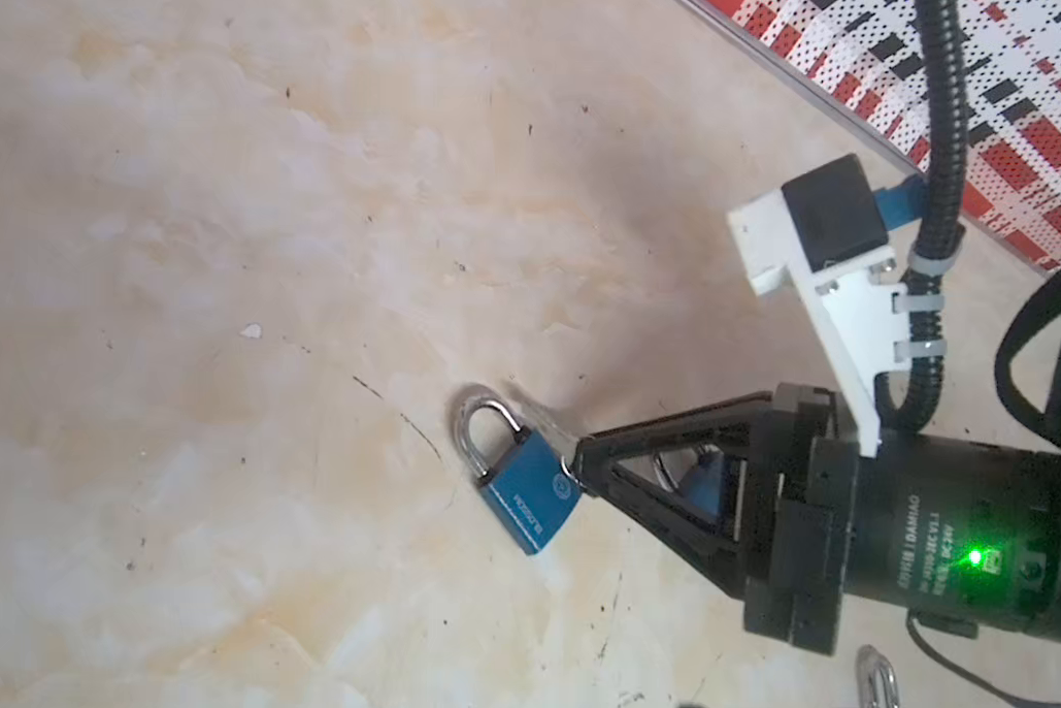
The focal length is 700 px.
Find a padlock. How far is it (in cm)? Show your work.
Pixel: (527, 485)
Edges: (464, 400), (558, 527)
Size in the image = √((558 - 464)² + (527 - 400)²) = 158 px
Real size ≈ 6.3 cm
Depth = focal length · real size / size in the image = 700 · 6.3 / 158 = 27.9 cm
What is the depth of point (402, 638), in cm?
25.5
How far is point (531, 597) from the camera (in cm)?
28.8
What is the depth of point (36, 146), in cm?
23.6
